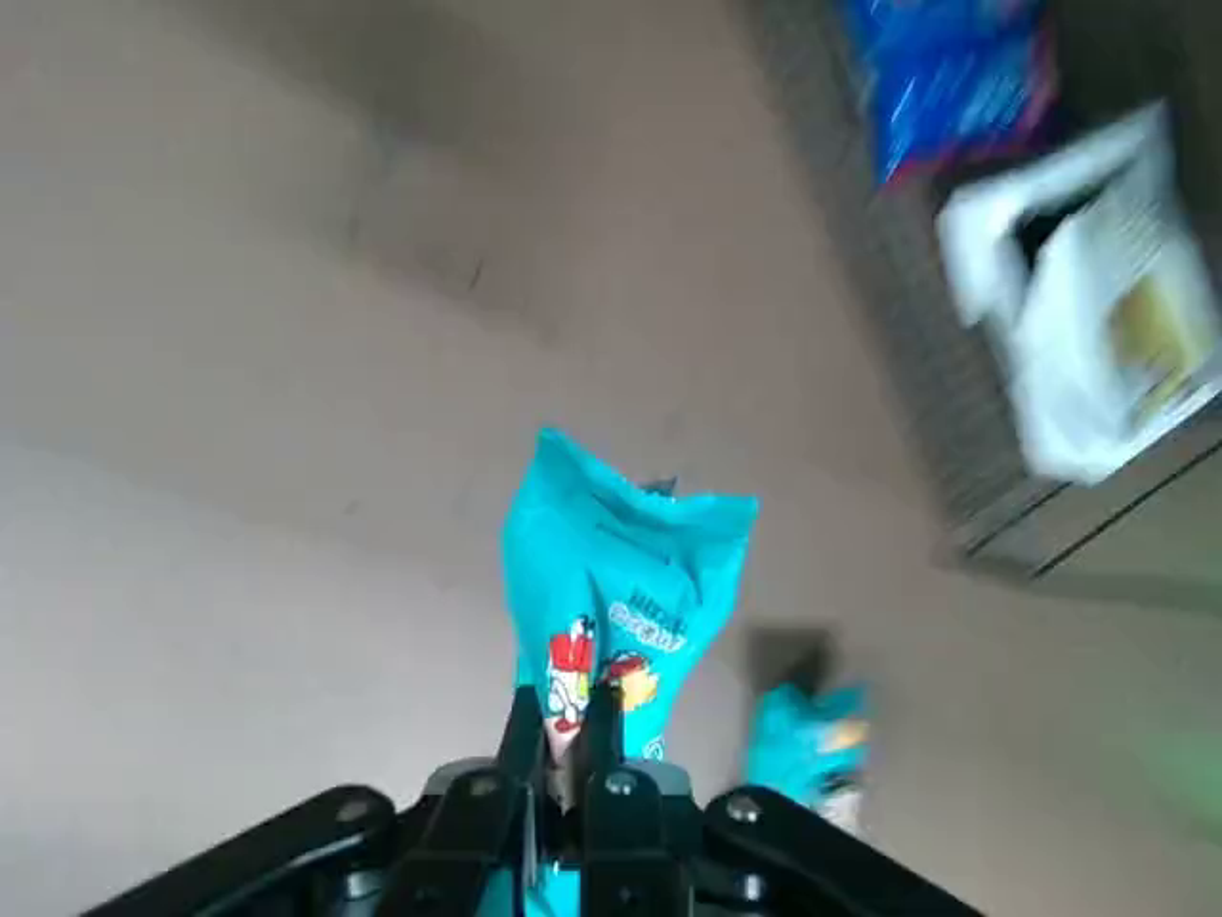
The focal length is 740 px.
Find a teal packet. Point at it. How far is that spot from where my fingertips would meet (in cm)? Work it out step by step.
Where the fingertips would meet: pixel (573, 721), depth ≈ 15.6 cm
Teal packet: pixel (621, 572), depth ≈ 14.6 cm
Forward = object depth − fingertip depth = 14.6 − 15.6 = -1.0 cm
Right of the fingertips ≈ 1.0 cm
Down from the fingertips ≈ -3.3 cm
Straight-line distance = √(forward² + right² + down²) = √((-1.0)² + 1.0² + (-3.3)²) = 3.6 cm
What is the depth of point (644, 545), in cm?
15.2
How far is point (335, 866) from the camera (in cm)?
9.5
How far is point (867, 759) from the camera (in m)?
0.40
